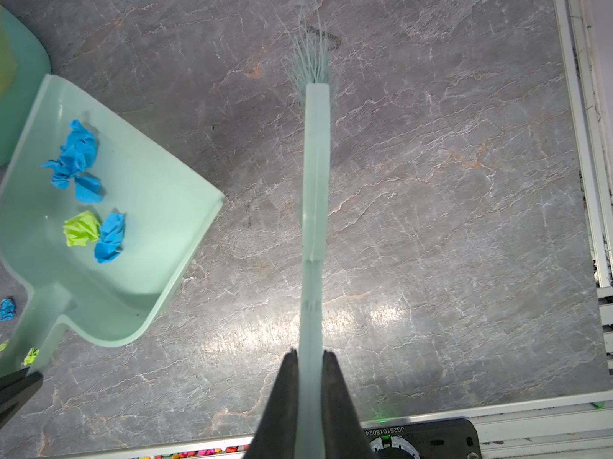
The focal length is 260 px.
- Can you tell me which is farther away, the brush at 317,179 or the spot at 344,368?
= spot at 344,368
- the depth at the table at 453,198 in centimeters? No need to be exact.
= 28
- what is distance between the table at 453,198 and the spot at 230,287
(in centimeters) No need to be exact.
= 27
- How far does the brush at 317,179 sit from the spot at 491,326 in centimeters? No need to be exact.
= 30
- Depth of the spot at 491,326 from the viewer in centimeters? No need to be exact.
= 28
- How long would a straight line from the spot at 218,397 to the spot at 322,403 be in centimeters? No need to be exact.
= 32
